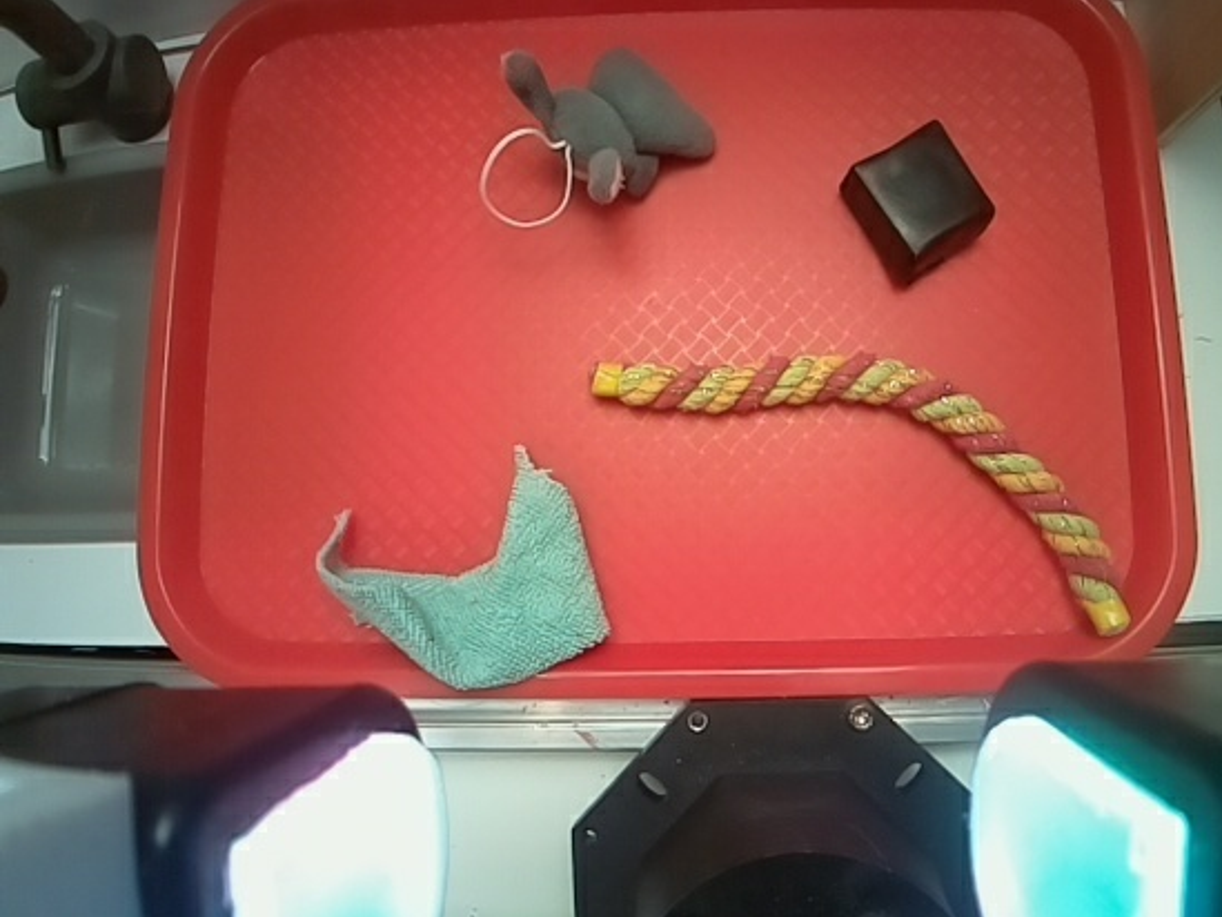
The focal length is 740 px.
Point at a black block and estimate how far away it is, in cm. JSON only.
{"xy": [918, 196], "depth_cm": 29.2}
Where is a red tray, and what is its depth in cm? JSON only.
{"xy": [668, 659], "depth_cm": 29.2}
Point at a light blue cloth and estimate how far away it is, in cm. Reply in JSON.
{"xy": [472, 586], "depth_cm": 29.0}
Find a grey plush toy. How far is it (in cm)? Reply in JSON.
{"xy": [604, 130], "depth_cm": 28.7}
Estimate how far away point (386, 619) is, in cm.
28.2
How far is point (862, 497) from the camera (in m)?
0.30
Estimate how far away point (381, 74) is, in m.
0.32
